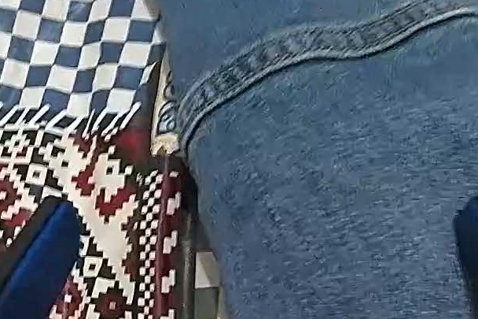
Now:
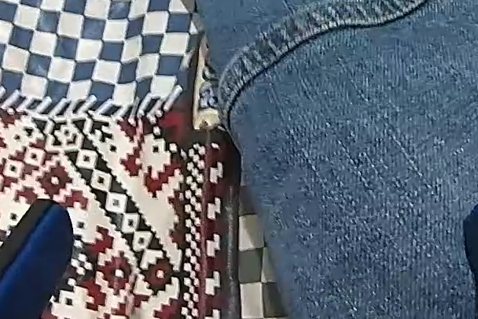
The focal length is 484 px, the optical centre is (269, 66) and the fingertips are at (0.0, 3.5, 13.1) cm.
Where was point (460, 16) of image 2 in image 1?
[446, 55]
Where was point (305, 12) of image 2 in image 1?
[278, 38]
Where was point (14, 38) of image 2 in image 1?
out of view
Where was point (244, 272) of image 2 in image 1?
[200, 310]
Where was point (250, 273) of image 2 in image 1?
[205, 313]
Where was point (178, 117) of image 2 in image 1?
[134, 137]
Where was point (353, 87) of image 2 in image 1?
[325, 128]
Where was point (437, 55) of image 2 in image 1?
[419, 96]
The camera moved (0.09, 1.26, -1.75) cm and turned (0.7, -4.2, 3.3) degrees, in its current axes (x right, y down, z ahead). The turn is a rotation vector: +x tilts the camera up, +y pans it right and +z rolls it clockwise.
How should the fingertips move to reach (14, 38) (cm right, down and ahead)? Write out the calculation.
In image 1: out of view, so can't triangulate
Depth by eye ≈ 26.1 cm
Right of the camera ≈ -15.3 cm
Down from the camera ≈ -1.7 cm
Offset = (right, down, depth) - fingertips = (-15.3, -1.7, 26.1) - (0.0, 3.5, 13.1) = (-15.3, -5.2, 13.0) cm
Between the fingers? no
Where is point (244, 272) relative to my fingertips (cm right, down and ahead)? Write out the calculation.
In image 1: (200, 310)
Lens distortion: too large to triangulate
Depth by eye ≈ 19.1 cm
Right of the camera ≈ -1.1 cm
Down from the camera ≈ 8.7 cm
Offset = (right, down, depth) - fingertips = (-1.1, 8.7, 19.1) - (0.0, 3.5, 13.1) = (-1.1, 5.2, 6.0) cm
Between the fingers? no
